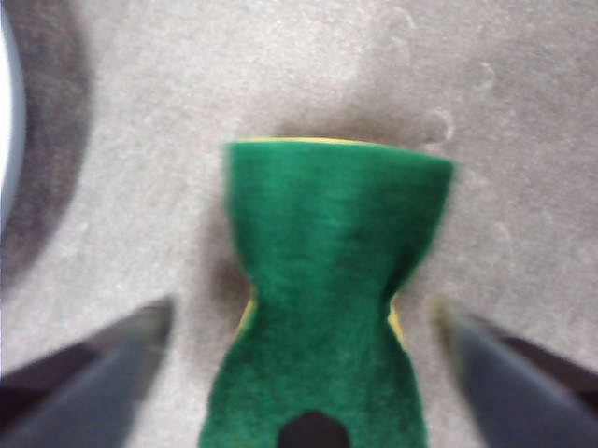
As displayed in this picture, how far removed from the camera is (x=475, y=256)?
5.95 inches

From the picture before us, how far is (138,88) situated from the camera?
157 millimetres

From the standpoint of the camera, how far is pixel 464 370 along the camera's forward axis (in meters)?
0.12

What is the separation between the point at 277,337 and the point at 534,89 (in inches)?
4.94

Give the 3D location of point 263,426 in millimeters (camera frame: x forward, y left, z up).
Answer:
(120, 12, -58)

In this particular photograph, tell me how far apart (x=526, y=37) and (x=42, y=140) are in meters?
0.18

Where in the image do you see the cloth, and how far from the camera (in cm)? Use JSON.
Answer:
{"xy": [332, 243], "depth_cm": 11.6}

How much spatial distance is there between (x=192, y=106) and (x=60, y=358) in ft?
0.33

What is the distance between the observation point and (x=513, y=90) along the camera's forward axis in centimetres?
15.2

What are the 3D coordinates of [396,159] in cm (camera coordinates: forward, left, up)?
(11.6, -2.5, 1.8)

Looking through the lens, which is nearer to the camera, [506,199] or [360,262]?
[360,262]

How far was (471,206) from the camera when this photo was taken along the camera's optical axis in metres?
0.15

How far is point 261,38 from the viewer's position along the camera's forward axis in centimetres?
15.6

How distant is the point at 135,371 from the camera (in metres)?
0.11

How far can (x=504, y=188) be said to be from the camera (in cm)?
15.1

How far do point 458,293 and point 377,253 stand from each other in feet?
0.17
